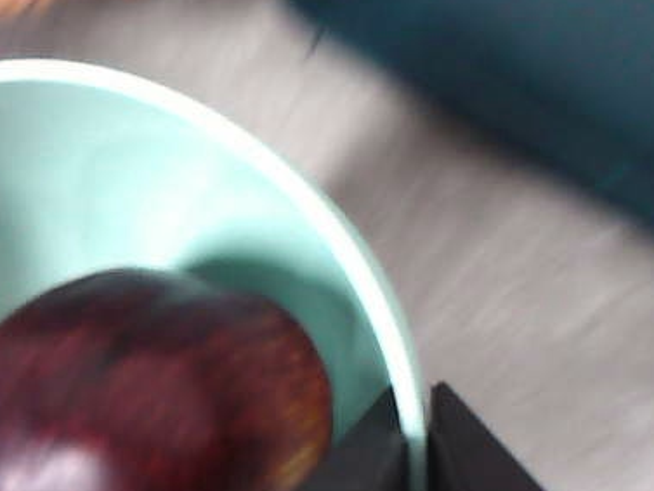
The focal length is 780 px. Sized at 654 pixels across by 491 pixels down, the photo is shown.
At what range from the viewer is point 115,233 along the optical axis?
0.527ft

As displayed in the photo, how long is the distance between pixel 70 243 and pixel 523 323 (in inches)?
4.56

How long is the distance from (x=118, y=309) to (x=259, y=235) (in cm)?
3.5

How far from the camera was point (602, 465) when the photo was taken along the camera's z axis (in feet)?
0.645

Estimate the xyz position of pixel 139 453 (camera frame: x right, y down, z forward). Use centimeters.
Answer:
(-2.5, 2.8, 11.1)

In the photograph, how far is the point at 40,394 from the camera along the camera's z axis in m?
0.114

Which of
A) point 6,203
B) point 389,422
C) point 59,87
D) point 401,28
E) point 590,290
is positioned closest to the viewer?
point 389,422

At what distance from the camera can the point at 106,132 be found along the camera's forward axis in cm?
14.1

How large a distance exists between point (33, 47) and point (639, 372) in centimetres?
22.7

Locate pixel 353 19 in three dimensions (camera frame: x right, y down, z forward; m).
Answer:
(0.008, -0.069, 0.238)

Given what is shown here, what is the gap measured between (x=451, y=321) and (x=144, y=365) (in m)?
0.116

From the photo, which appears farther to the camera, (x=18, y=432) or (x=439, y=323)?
(x=439, y=323)

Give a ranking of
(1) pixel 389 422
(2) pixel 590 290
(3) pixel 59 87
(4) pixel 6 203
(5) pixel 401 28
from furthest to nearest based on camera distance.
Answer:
(5) pixel 401 28, (2) pixel 590 290, (4) pixel 6 203, (3) pixel 59 87, (1) pixel 389 422

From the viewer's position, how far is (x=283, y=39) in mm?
249

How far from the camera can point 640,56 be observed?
0.204 meters

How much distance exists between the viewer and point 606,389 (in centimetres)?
19.9

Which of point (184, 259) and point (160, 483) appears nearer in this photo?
point (160, 483)

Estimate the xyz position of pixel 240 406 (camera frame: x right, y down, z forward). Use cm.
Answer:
(-1.3, 2.4, 12.2)

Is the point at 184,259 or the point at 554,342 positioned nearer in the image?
the point at 184,259

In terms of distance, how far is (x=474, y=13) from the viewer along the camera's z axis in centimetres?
22.4

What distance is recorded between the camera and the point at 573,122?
208mm

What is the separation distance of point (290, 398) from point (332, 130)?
0.124 meters

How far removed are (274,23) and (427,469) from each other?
181 mm
